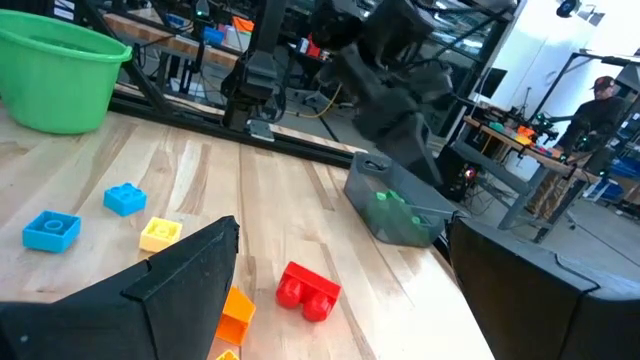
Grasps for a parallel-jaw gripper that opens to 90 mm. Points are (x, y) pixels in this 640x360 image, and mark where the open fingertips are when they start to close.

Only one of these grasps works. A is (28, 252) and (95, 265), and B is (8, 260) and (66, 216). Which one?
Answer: B

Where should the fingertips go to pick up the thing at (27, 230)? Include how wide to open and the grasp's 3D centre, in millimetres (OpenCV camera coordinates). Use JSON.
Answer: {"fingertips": [[19, 231], [85, 245]], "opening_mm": 55, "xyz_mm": [-250, 58, 304]}

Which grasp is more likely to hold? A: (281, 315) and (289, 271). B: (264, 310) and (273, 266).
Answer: A

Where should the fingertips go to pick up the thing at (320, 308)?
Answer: [[277, 273], [315, 330]]

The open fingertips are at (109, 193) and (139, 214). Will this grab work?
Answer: Yes

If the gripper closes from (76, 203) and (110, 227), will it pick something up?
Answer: No

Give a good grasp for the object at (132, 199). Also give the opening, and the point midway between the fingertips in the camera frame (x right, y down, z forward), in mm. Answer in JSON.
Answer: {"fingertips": [[80, 202], [164, 204]], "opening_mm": 87, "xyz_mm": [-230, 31, 385]}

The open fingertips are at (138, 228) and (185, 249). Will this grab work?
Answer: Yes

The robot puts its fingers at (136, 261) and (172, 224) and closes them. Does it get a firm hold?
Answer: Yes

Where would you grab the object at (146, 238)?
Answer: [[134, 235], [186, 248]]

